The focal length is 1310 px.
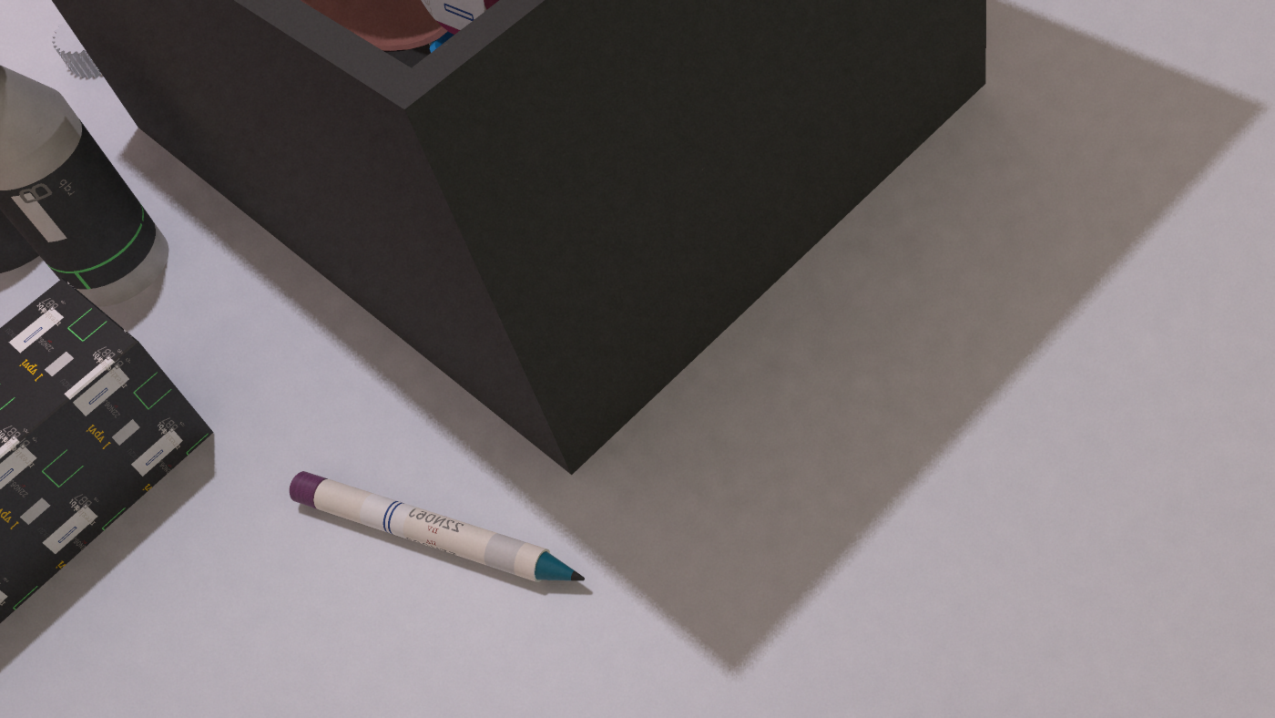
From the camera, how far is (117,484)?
24.11 inches

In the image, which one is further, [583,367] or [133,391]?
[133,391]

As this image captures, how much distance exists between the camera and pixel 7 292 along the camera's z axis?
73.5 cm

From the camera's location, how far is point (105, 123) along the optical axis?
811 millimetres

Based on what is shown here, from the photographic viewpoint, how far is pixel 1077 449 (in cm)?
54.2

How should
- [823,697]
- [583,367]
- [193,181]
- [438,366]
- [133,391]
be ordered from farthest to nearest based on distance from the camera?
[193,181] → [438,366] → [133,391] → [583,367] → [823,697]

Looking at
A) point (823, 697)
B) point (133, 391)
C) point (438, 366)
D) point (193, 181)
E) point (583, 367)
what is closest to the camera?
point (823, 697)

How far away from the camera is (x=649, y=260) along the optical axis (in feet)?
1.79

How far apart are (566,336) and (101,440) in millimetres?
227

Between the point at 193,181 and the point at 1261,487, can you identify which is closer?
the point at 1261,487

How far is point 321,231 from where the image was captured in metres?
0.62

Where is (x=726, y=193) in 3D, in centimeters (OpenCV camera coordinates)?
(3.8, -7.1, 56.2)

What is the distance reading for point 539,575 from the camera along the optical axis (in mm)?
547

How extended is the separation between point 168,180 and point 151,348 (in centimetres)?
12.8

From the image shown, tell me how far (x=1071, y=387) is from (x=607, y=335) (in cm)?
19.9

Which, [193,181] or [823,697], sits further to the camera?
[193,181]

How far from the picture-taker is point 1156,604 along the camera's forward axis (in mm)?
497

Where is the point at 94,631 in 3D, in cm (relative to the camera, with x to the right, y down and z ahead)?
(-24.3, 12.2, 58.7)

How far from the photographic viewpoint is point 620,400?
58.4 cm

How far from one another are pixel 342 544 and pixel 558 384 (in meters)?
0.13

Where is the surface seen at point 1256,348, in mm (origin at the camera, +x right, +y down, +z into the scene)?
(261, -4, 554)

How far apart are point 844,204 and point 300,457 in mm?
287

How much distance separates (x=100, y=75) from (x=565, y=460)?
0.47 m
